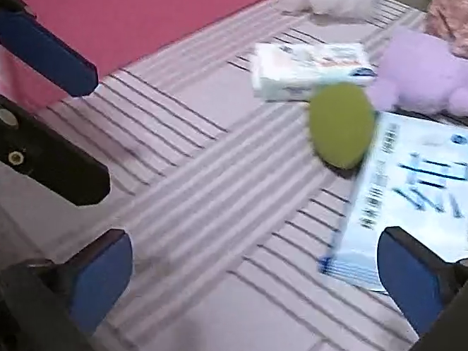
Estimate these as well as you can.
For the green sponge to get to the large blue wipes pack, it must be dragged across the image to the right.
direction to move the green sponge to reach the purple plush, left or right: right
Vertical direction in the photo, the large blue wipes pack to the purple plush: up.
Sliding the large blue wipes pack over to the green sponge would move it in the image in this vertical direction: up.
